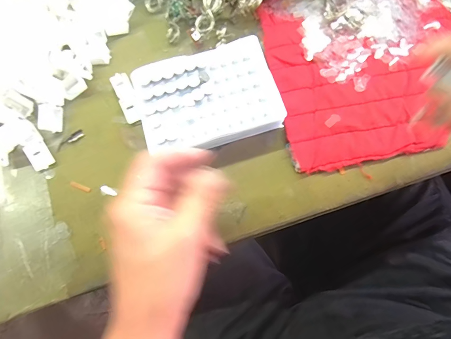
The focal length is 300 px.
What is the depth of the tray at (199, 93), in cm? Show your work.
Opposite edges: (140, 119), (275, 81)
Real size ~ 13.9 cm
Apparent size = sqrt((275 - 140)**2 + (119 - 81)**2) = 140 px
Depth = focal length * real size / apparent size = 300 * 13.9 / 140 = 29.8 cm
